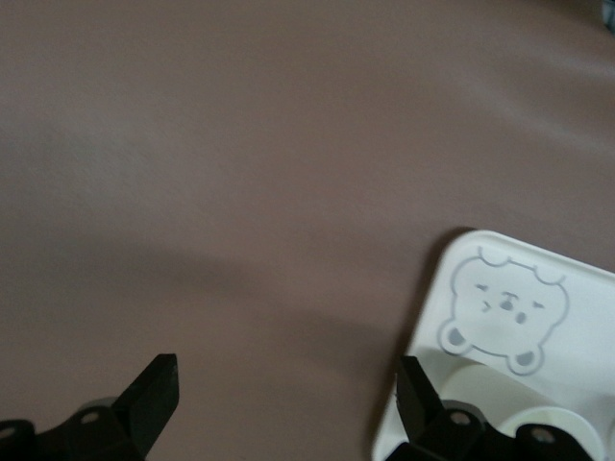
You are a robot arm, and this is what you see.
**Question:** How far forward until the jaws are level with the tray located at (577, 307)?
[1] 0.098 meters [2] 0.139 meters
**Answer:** [2] 0.139 meters

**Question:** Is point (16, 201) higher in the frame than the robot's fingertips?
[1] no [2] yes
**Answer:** [2] yes

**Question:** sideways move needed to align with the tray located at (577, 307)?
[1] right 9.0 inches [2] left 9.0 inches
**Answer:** [1] right 9.0 inches

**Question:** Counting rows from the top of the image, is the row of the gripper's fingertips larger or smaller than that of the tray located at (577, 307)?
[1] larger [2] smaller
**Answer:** [1] larger

